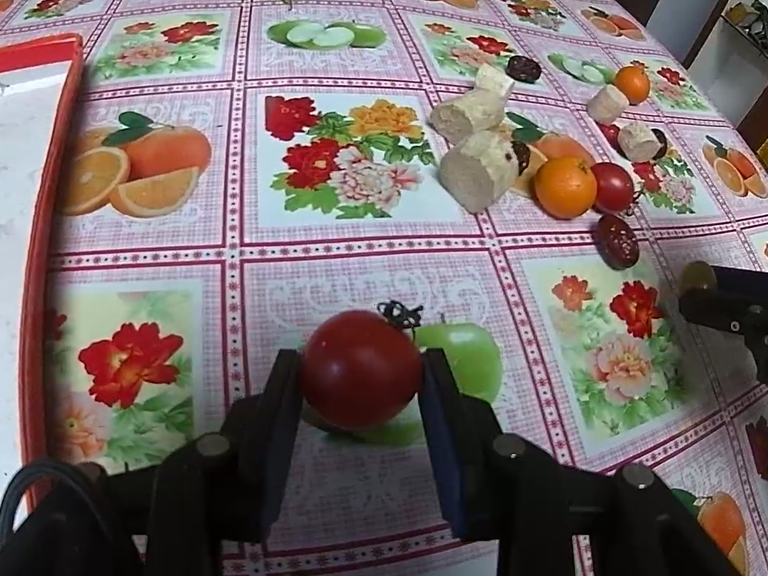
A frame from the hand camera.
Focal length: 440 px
The red tomato near [361, 367]: how wide (centimeters)? Number only.
3.1
Distance of the red-rimmed white tray near [56, 156] from the lens (centimeters)? Number only.
16.6
What depth does the camera see the pink checked cloth near [363, 249] at (centimeters)? Number only.
19.2
